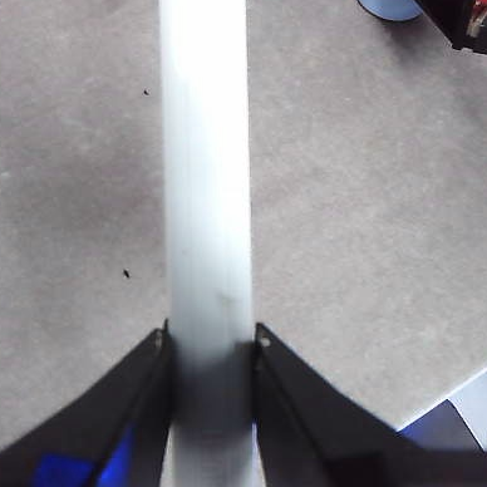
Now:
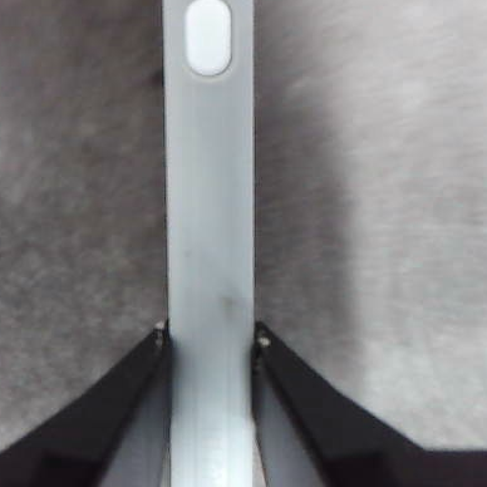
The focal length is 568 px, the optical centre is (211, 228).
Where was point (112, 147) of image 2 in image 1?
[132, 118]
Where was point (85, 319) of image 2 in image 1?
[143, 178]
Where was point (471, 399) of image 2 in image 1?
[303, 168]
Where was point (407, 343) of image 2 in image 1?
[269, 154]
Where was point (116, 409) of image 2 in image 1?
on the gripper
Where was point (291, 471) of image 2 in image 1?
on the gripper
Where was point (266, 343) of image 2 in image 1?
on the gripper
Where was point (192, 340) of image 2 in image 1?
moved
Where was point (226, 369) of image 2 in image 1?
moved
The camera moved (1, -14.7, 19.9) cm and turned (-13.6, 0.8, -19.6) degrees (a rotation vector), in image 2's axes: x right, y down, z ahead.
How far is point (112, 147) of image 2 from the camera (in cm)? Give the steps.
In image 1: (132, 118)
Lens distortion: small
Without the rotation = (132, 118) rotated by (13.6, -0.8, 19.6) degrees = (186, -53)
Parallax in y = -53 - 147 = -200 px
Pixels from centre = -53 - 228 = -281 px
Depth = (focal length · move down - pixels from centre · move ahead) / parallax = (568 · (-14.7) - (-281) · 19.9) / (-200) = (-8349.6 - (-5591.9)) / (-200) = -2757.7 / (-200) = 13.8 cm
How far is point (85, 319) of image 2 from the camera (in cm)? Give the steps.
In image 1: (143, 178)
Lens distortion: small
Without the rotation = (143, 178) rotated by (13.6, -0.8, 19.6) degrees = (177, 16)
Parallax in y = 16 - 319 = -303 px
Pixels from centre = 16 - 228 = -212 px
Depth = (focal length · move down - pixels from centre · move ahead) / parallax = (568 · (-14.7) - (-212) · 19.9) / (-303) = (-8349.6 - (-4218.8)) / (-303) = -4130.8 / (-303) = 13.6 cm
